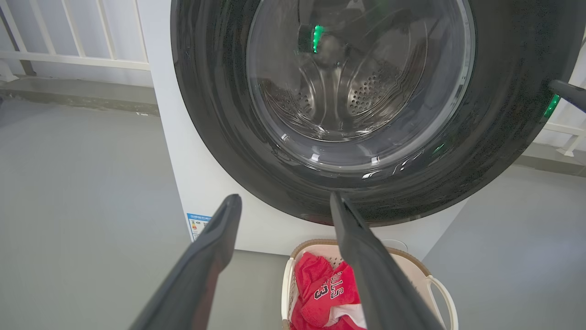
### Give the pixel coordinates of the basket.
column 415, row 263

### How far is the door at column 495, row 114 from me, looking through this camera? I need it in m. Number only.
0.286

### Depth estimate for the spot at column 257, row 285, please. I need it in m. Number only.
0.494

